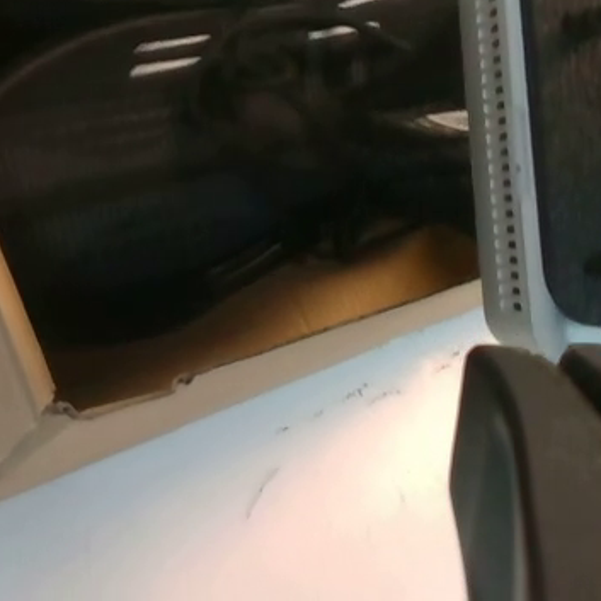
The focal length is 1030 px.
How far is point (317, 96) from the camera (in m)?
0.318
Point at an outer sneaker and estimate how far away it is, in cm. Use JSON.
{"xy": [162, 157], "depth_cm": 32.0}
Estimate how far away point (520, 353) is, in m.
0.110
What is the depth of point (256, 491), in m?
0.390
